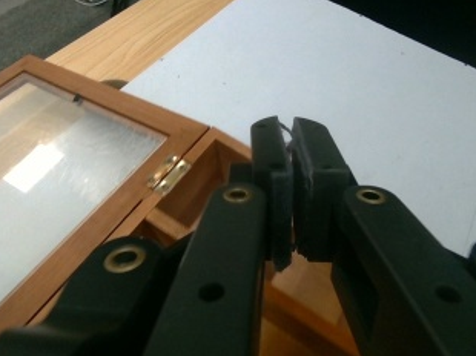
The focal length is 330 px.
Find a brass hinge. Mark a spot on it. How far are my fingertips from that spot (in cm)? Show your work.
Where the fingertips would meet: at (277, 163), depth ≈ 10.8 cm
Brass hinge: at (172, 169), depth ≈ 19.3 cm
Ahead = object depth - fingertip depth = 19.3 - 10.8 = 8.5 cm
Right of the fingertips ≈ -5.7 cm
Down from the fingertips ≈ 0.0 cm
Distance = √(ahead² + right² + down²) = √(8.5² + (-5.7)² + 0.0²) = 10.2 cm
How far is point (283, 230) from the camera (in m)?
0.09
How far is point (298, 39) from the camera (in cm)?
34.8
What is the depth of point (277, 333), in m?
0.20
